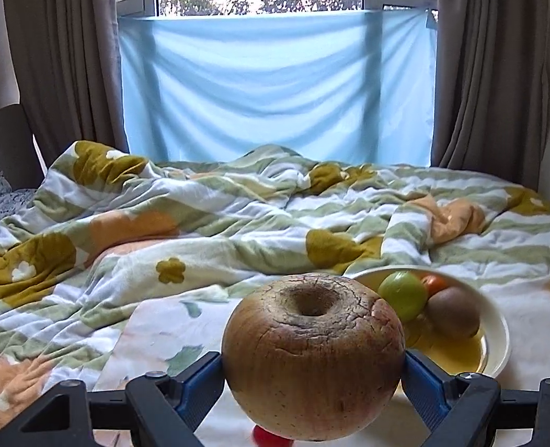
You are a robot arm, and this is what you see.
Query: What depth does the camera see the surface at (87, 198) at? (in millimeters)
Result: 1026 mm
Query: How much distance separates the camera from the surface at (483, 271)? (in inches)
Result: 30.6 in
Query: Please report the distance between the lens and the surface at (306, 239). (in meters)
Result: 0.823 m
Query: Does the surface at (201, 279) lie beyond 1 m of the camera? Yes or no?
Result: No
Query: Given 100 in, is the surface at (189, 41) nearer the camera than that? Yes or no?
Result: Yes
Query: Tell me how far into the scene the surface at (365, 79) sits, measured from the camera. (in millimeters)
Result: 1439 mm
